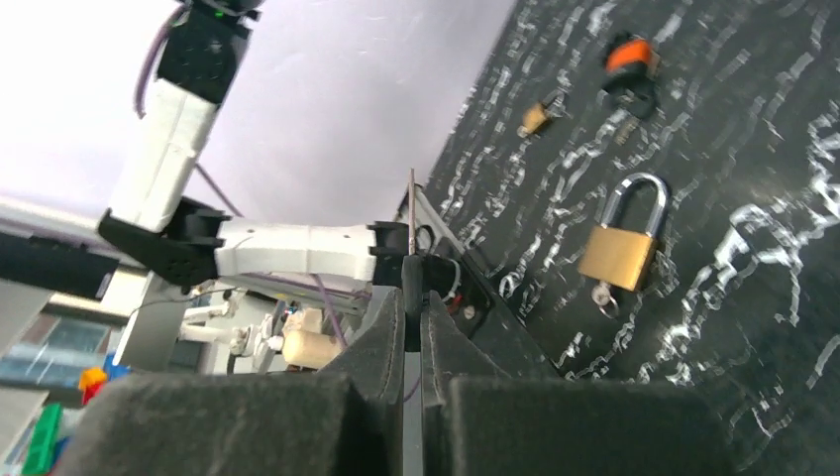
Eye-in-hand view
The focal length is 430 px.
(1) Estimate the camera's range to the shackle near <640, 178>.
Solution: Looks like 0.409 metres.
(2) how big is the brass padlock near <619, 252> lengthwise
Solution: 0.111 metres or so.
(3) distance camera the brass padlock near <619, 252>
Solution: 0.390 metres, roughly.
